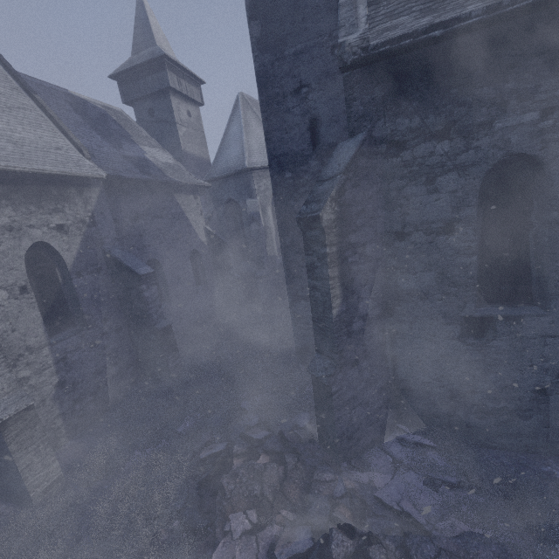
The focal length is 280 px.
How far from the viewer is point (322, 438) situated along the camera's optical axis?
217 inches

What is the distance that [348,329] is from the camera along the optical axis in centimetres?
495

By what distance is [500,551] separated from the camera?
364cm

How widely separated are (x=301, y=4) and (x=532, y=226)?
7.16 m

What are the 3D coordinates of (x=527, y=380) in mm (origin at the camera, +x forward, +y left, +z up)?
(4988, -4419, -1800)

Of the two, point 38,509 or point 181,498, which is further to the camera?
point 38,509

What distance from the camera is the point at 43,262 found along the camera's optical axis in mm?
7734

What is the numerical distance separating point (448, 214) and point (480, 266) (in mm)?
1218

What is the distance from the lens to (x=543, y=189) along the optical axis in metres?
4.32

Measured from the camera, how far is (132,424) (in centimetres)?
742

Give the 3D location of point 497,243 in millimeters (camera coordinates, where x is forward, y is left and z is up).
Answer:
(4898, -3819, 635)

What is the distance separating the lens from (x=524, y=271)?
16.0 feet

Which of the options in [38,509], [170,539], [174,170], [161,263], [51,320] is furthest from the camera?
[174,170]

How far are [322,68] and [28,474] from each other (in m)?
11.1

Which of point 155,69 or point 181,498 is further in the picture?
point 155,69

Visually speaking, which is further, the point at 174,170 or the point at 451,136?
the point at 174,170

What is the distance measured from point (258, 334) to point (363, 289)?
7.59 metres

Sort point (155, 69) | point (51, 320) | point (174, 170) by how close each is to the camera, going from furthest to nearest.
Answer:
point (155, 69) → point (174, 170) → point (51, 320)

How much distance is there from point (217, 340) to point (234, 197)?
754cm

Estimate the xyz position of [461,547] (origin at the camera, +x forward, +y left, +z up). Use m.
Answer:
(3.71, -2.42, -3.56)

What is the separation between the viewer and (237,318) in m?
15.5

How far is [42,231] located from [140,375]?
18.1ft

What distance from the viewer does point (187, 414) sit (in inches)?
297
